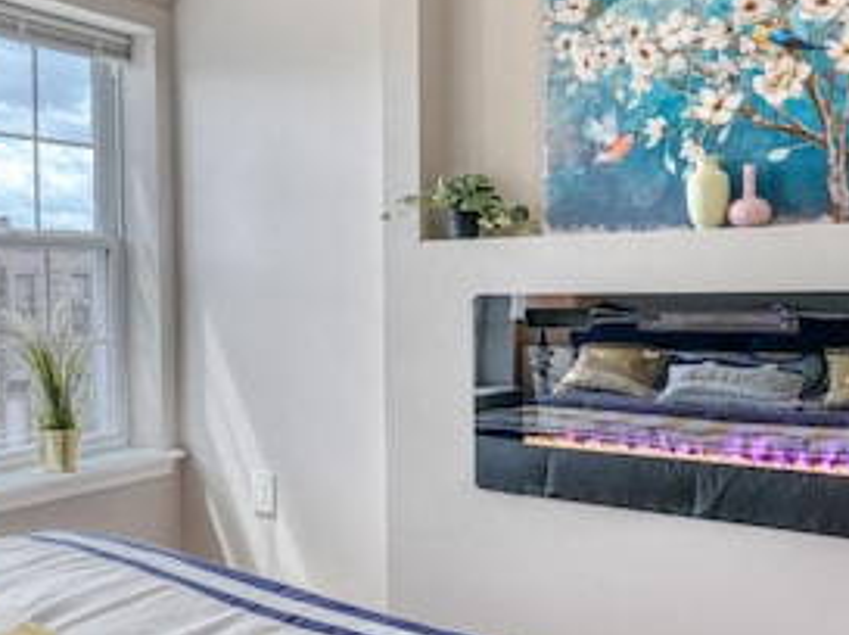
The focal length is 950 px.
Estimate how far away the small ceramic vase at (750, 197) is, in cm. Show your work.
Edges: (751, 163), (751, 227)
Physical size ≈ 13.8 cm
Size in the image = 227 − 163 = 64 px
Depth = focal length × physical size ÷ size in the image = 950 × 13.8 ÷ 64 = 204.8 cm
